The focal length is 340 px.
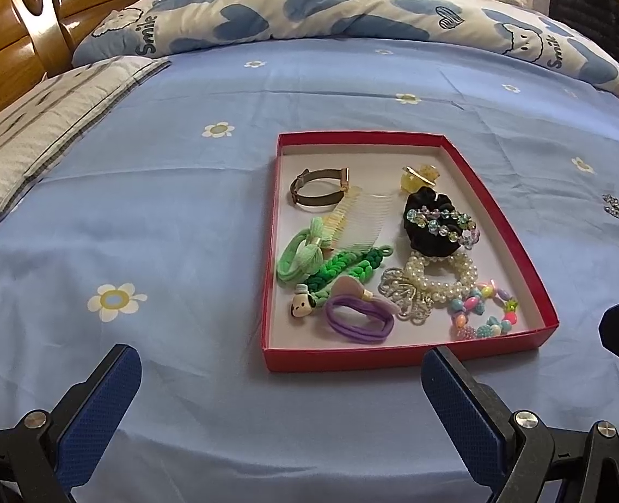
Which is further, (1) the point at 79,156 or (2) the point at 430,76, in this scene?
(2) the point at 430,76

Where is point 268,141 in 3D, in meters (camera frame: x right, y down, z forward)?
(-0.052, -0.143, 0.418)

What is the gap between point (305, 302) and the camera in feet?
0.734

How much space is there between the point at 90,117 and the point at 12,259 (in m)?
0.361

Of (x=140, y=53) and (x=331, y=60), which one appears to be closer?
(x=331, y=60)

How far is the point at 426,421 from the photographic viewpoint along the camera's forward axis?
178mm

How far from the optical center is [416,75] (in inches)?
23.80

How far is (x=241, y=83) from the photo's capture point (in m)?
0.573

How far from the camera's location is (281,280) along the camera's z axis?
0.253 meters

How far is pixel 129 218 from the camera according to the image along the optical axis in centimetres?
31.6

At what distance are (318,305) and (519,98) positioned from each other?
67.2 centimetres

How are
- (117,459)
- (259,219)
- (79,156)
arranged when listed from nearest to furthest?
(117,459) < (259,219) < (79,156)

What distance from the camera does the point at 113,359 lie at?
0.087 metres

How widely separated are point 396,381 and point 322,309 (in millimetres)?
73

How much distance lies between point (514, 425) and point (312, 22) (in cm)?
97.5

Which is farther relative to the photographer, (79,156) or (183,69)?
(183,69)

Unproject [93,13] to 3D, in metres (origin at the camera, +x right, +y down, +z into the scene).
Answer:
(-0.761, -0.878, 0.803)

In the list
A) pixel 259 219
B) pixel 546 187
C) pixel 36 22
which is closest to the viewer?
pixel 259 219

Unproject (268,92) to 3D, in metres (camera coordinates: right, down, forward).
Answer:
(-0.068, -0.277, 0.535)

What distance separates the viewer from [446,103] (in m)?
0.512

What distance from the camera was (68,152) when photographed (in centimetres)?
43.4

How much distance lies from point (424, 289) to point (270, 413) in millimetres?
140

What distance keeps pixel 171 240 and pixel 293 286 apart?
12.7cm
